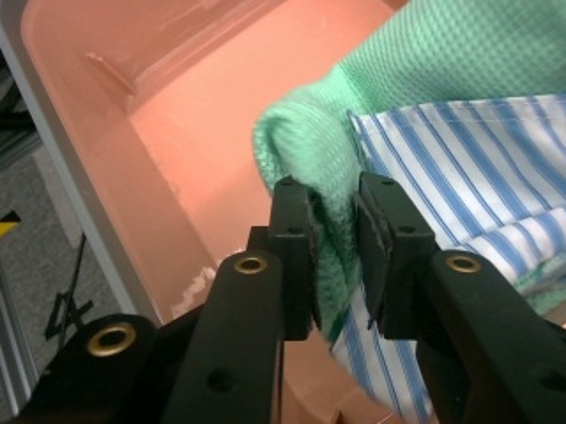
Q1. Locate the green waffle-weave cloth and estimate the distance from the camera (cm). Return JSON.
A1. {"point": [427, 73], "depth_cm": 11.8}

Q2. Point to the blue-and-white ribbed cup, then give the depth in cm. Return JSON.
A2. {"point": null, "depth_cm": null}

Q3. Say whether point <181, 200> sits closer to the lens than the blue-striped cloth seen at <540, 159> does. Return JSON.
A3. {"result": false}

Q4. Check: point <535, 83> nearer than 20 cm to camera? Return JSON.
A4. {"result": true}

